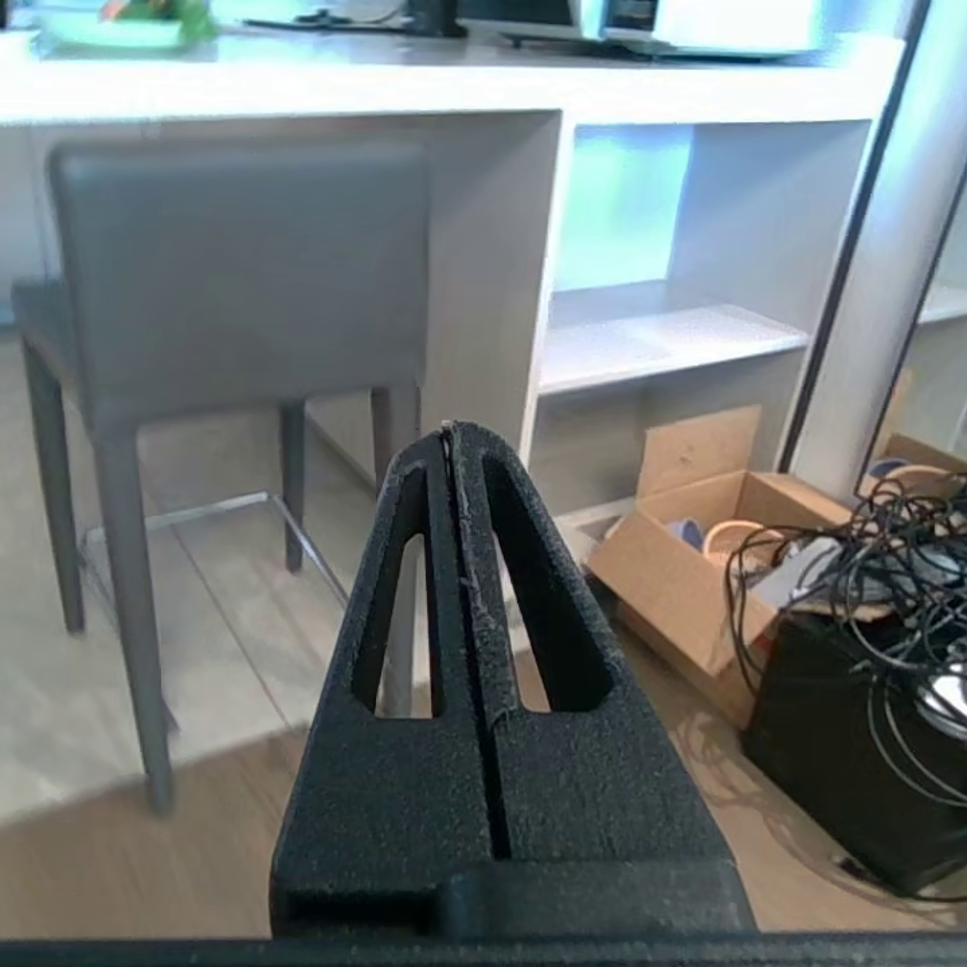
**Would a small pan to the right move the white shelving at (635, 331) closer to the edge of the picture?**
no

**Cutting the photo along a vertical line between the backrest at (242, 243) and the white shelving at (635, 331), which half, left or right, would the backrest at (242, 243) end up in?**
left

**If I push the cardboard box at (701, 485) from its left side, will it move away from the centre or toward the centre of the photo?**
away from the centre

